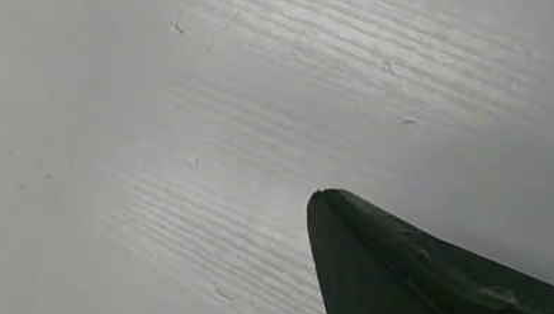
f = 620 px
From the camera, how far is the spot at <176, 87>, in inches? It's 11.2 in away.
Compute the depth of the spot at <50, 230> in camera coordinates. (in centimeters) It's about 30.6 cm away.
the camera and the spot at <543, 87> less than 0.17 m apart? no
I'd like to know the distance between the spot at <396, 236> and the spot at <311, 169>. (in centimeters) 15.7 cm or so.
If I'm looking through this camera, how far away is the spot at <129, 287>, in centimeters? I'd estimate 29.5 cm.
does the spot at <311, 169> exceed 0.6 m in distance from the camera no
